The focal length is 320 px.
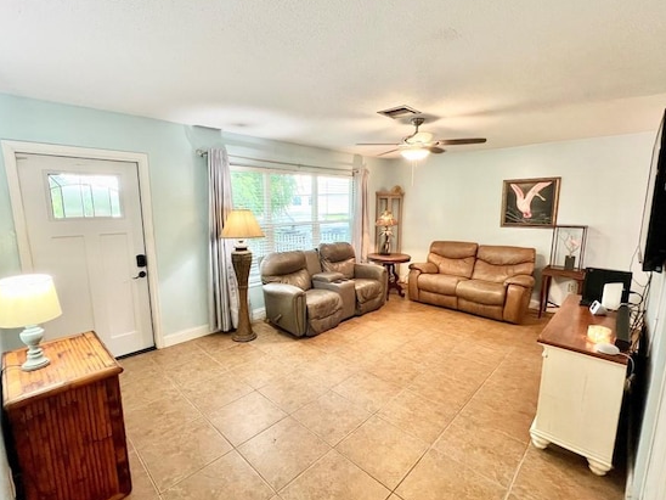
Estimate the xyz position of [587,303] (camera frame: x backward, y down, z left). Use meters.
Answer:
(-2.55, 0.43, -2.01)

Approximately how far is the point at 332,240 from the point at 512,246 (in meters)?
2.77

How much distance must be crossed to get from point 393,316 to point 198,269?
258 centimetres

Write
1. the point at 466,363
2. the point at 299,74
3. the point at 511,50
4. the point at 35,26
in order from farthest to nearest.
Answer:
the point at 466,363 → the point at 299,74 → the point at 511,50 → the point at 35,26

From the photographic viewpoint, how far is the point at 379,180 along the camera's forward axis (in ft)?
19.7

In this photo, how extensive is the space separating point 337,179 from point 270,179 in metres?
1.32

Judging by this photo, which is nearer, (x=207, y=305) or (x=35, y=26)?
(x=35, y=26)

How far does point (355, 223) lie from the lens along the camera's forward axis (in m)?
5.50

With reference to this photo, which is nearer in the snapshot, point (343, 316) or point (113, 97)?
point (113, 97)

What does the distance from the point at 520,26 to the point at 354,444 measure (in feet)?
8.16

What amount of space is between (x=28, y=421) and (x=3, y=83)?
7.33 feet

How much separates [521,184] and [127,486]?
5.37 m

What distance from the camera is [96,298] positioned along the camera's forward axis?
2.96m

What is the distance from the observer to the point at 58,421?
147 cm

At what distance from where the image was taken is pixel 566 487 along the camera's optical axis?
69.0 inches

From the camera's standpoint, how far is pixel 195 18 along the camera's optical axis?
146cm

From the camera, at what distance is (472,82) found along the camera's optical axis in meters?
2.22

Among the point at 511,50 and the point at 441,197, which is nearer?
the point at 511,50

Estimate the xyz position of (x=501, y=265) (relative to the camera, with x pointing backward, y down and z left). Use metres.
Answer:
(-4.74, 0.24, -2.48)

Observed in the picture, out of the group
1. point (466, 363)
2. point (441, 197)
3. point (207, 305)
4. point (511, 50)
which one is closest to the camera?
point (511, 50)

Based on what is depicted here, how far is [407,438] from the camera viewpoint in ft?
6.91

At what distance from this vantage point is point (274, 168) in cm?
425

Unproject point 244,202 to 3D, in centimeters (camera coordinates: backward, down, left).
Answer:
(-408, -60, 113)
